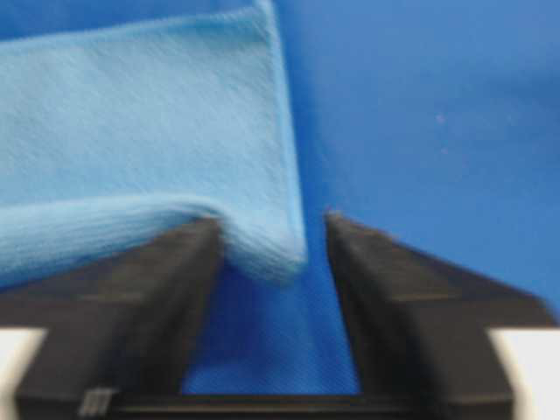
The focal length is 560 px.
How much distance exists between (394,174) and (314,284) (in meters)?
0.053

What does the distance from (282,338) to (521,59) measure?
0.146 m

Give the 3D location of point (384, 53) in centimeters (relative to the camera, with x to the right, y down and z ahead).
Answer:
(4.6, -6.2, 22.5)

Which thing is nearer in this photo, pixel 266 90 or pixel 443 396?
pixel 443 396

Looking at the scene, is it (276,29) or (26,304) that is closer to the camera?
(26,304)

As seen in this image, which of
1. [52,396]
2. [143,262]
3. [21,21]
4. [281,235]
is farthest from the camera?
[21,21]

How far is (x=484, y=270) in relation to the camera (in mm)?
196

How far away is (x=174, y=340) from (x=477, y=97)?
15.6 cm

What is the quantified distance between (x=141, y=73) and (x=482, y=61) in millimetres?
136

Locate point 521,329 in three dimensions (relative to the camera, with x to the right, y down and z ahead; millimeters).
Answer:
(40, 20, 88)

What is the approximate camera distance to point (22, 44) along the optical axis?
22.6cm

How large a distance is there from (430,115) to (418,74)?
0.018m

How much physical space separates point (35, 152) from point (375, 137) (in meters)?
0.129

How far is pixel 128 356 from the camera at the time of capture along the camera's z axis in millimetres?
90

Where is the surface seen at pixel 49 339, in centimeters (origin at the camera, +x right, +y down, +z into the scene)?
(-3.5, 2.1, 8.8)

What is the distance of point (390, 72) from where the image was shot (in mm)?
223

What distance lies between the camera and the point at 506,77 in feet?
0.722

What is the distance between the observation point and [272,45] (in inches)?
8.55

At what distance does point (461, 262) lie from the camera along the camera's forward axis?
0.198 metres

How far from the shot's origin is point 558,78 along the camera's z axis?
220 millimetres

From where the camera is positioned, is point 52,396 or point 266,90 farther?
point 266,90

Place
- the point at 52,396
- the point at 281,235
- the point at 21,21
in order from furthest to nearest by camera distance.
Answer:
the point at 21,21, the point at 281,235, the point at 52,396

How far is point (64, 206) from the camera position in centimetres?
19.2
